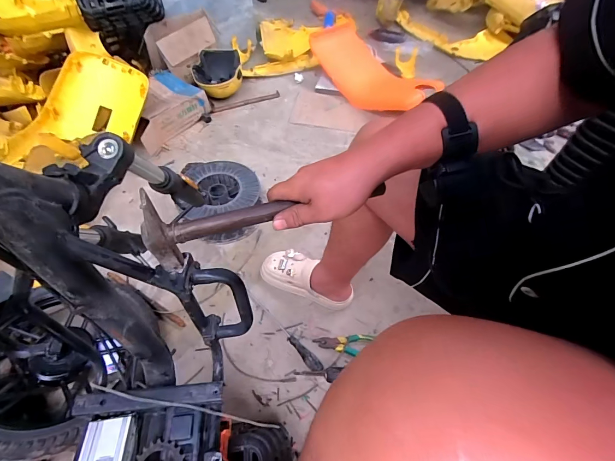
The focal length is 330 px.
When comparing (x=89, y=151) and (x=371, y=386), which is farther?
(x=89, y=151)

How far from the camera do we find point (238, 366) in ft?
2.692

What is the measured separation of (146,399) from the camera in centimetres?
51.1

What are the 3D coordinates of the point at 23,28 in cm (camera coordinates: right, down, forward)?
(-116.3, -82.6, 133.0)

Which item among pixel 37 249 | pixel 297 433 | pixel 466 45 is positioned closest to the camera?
pixel 37 249

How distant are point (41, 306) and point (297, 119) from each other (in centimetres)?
127.1

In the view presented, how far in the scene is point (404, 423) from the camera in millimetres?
130

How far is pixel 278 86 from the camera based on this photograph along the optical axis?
1755 mm

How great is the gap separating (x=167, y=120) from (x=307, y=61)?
986mm

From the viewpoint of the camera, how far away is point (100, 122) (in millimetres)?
1331

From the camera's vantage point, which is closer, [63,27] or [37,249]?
[37,249]

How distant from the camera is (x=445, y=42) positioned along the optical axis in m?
2.306

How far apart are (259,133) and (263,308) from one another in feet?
2.697

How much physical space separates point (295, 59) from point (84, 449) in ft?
6.508

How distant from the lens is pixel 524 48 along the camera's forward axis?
328 millimetres

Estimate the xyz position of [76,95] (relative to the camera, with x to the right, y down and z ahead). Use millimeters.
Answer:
(-891, -519, 1253)

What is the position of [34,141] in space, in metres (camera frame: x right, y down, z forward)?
(-0.956, -0.312, 1.137)

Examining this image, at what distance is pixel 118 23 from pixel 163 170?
1.366 metres

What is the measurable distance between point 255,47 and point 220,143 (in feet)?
3.251

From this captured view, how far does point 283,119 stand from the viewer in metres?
1.588

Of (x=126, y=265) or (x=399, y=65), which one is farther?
(x=399, y=65)

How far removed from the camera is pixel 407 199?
49.6cm

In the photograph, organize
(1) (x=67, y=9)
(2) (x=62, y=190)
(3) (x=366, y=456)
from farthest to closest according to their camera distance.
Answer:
(1) (x=67, y=9)
(2) (x=62, y=190)
(3) (x=366, y=456)
